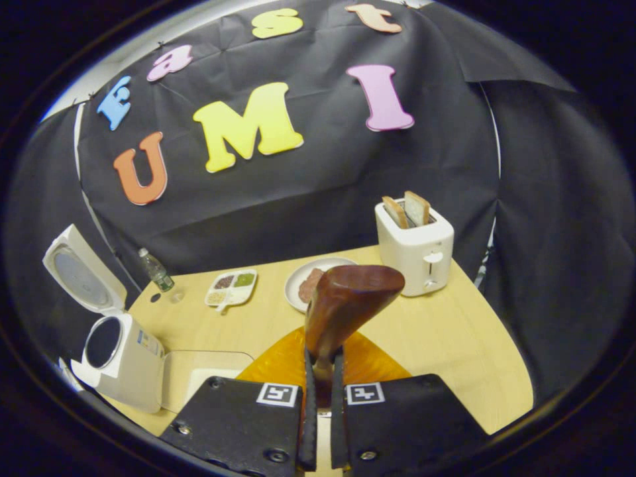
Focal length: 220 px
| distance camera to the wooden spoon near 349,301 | 74 mm. |
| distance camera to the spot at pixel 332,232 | 804 mm. |
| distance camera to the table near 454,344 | 275 mm. |
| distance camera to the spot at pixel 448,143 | 619 mm. |
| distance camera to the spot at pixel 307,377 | 78 mm. |
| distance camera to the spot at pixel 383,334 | 354 mm. |
